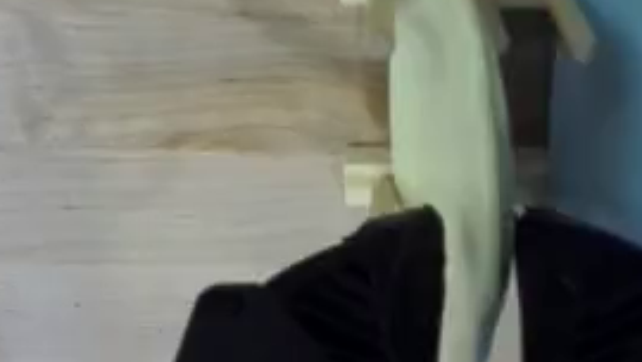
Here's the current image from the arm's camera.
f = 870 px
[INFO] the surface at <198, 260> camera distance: 319 mm
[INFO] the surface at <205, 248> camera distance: 316 mm
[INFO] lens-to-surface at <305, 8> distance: 275 mm
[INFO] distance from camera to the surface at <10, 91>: 296 mm
